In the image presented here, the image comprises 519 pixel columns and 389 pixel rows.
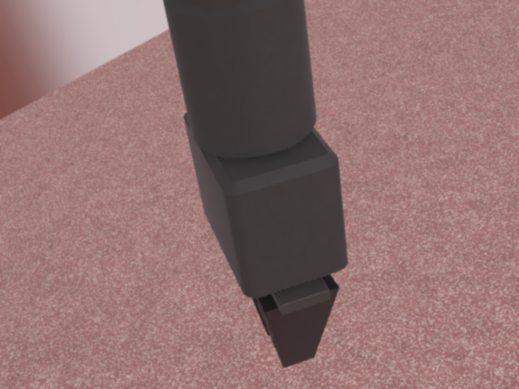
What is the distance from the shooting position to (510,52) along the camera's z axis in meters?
3.056

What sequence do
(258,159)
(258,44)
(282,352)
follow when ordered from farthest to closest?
1. (282,352)
2. (258,159)
3. (258,44)

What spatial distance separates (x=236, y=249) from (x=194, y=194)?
8.075ft

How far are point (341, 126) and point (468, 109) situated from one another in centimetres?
44.6

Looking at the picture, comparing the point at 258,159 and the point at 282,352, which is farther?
the point at 282,352

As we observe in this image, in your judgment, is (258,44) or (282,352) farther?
(282,352)

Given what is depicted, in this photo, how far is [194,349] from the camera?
2063 millimetres

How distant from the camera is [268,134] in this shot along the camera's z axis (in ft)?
1.029

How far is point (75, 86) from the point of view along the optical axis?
415.2 centimetres

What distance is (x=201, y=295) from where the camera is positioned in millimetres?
2259

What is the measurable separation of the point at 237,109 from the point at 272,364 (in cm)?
168.7

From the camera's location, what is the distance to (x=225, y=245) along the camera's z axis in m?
0.354

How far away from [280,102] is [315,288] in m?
0.086

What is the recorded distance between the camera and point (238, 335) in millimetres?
2062

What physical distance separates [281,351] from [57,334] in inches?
79.37

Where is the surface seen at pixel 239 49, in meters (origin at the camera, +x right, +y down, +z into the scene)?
(-0.007, -0.053, 0.292)

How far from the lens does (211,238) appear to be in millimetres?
2503

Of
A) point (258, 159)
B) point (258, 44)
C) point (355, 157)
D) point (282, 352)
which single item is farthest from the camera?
point (355, 157)

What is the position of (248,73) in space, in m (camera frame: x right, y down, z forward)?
(-0.004, -0.045, 0.298)

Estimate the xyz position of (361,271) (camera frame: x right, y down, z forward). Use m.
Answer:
(0.270, 0.206, 2.148)

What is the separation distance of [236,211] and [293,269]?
42mm

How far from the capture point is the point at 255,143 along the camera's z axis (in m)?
0.315
